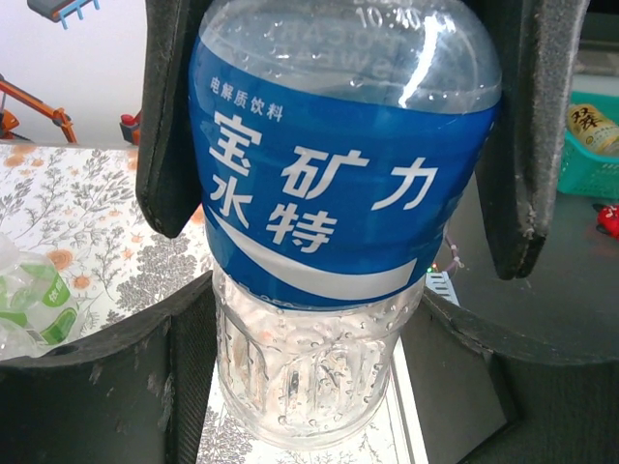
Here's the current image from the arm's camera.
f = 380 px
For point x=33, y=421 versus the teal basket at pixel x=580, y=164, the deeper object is the teal basket at pixel x=580, y=164.
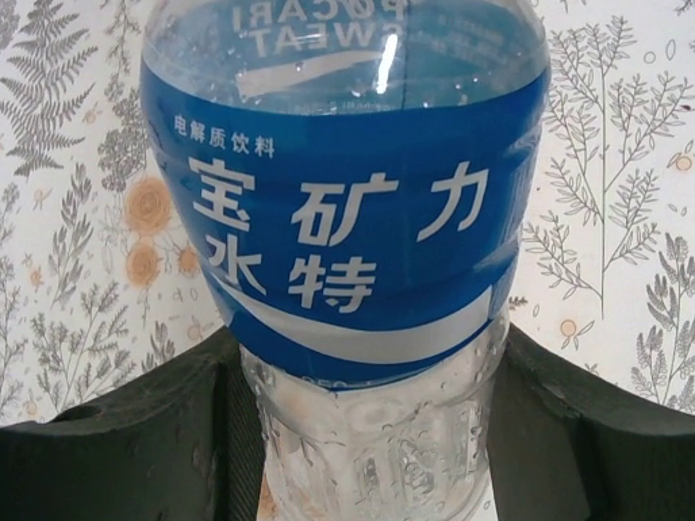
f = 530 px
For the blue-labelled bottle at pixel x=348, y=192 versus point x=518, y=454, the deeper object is point x=518, y=454.
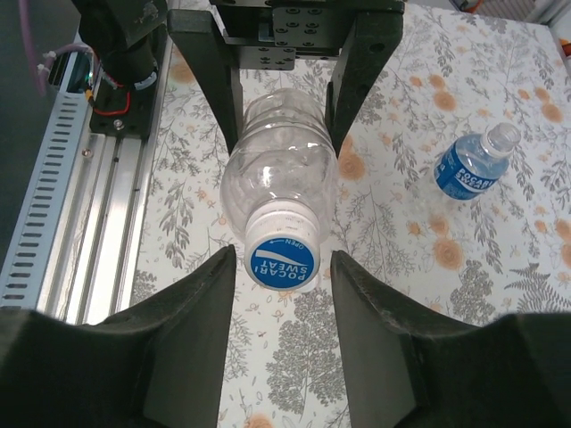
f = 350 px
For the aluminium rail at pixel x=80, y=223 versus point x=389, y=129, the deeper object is point x=389, y=129.
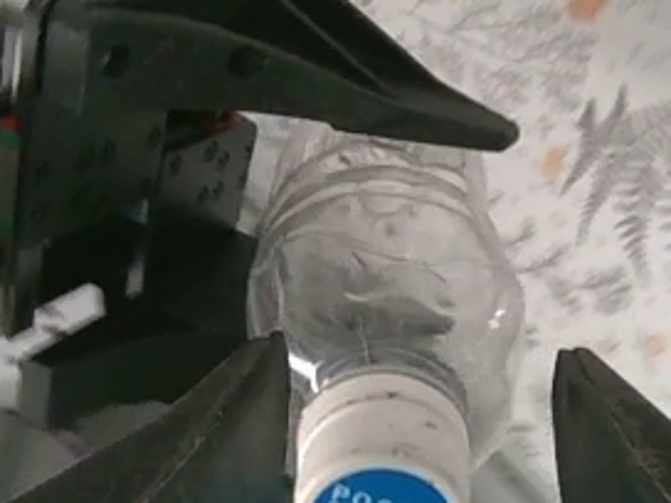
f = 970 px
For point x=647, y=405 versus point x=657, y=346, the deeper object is point x=657, y=346.
